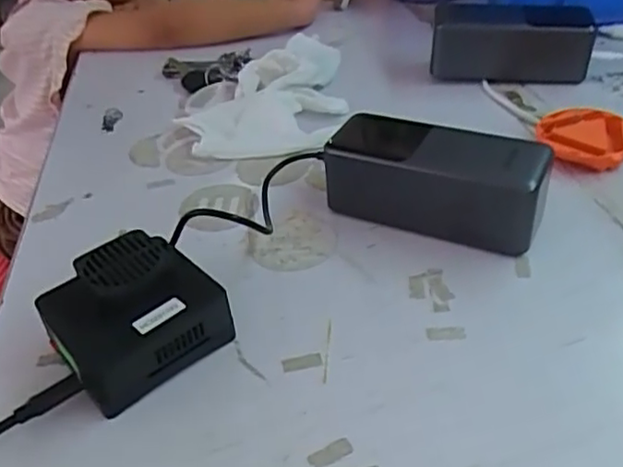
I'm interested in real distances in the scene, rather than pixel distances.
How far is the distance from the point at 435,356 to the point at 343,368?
0.046 m

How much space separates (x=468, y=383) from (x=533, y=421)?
34 mm

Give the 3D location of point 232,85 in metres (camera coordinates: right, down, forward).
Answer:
(-0.070, -0.131, 0.559)

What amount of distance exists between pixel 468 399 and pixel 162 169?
0.956ft

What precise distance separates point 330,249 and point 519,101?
0.256 m

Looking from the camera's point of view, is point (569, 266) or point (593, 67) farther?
point (593, 67)

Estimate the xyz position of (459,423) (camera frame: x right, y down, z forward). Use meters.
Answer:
(0.066, 0.085, 0.284)

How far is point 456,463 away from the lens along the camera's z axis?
0.269 meters

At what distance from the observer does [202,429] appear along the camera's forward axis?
0.295m

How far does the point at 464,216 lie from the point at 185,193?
0.670 ft

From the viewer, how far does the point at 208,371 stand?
321mm

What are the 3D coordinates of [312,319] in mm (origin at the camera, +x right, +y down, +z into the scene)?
(0, 47, 345)

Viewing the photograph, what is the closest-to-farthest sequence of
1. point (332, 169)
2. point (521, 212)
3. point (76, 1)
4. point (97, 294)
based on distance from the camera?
point (97, 294) → point (521, 212) → point (332, 169) → point (76, 1)

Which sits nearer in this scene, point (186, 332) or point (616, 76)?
point (186, 332)

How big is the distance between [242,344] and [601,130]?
31.1 cm

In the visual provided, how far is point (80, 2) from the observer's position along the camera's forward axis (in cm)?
66.7

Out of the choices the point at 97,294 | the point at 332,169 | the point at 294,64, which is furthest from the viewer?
the point at 294,64

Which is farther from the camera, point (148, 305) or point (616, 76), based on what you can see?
point (616, 76)

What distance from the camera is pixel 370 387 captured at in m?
0.304

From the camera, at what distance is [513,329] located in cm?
32.7

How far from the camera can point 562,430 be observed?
27.8cm

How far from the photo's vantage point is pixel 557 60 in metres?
0.549

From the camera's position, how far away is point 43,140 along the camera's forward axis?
0.776 meters
